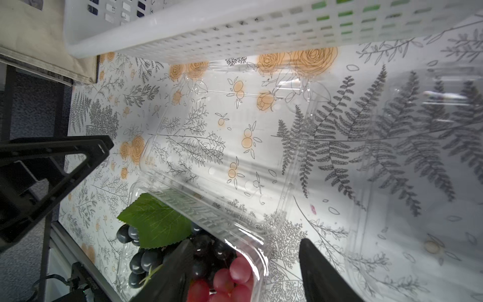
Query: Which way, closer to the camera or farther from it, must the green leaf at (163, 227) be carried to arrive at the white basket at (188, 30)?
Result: Closer.
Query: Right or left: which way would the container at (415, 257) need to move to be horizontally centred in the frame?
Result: Left.
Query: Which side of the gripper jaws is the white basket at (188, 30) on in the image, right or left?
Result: Left.
